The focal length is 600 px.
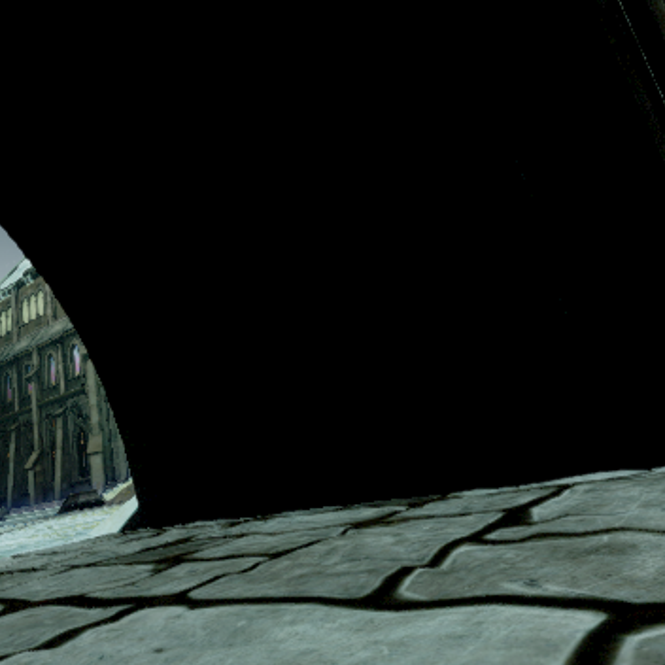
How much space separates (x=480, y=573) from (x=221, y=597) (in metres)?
0.61

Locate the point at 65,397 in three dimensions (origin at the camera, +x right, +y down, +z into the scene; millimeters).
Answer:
(-15258, 3592, 32829)

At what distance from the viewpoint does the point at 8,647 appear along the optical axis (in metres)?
1.37

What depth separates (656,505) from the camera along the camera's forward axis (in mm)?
1846

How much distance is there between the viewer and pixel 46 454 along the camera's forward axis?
3369 cm

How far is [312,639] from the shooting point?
1.10 meters

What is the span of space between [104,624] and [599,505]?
1.45 meters

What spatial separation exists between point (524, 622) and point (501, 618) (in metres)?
0.04

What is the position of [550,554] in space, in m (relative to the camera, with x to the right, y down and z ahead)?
(0.45, 0.46, 1.45)

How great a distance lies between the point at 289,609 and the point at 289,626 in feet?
0.41

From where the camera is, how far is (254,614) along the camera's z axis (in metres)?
1.29

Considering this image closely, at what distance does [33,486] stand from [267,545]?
35.9 metres

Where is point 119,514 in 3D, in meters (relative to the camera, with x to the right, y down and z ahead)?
(-1.68, 1.39, 4.67)

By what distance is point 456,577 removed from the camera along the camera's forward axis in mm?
1353

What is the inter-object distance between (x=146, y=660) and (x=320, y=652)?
0.34 metres

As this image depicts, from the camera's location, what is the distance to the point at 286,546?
7.33 feet

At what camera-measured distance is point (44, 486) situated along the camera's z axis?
33407mm

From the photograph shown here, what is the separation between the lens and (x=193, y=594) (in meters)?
1.64
